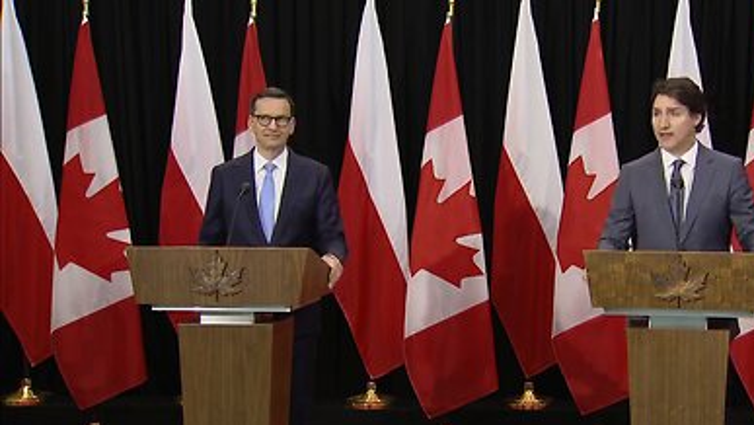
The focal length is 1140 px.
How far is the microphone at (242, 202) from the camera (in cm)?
346.7
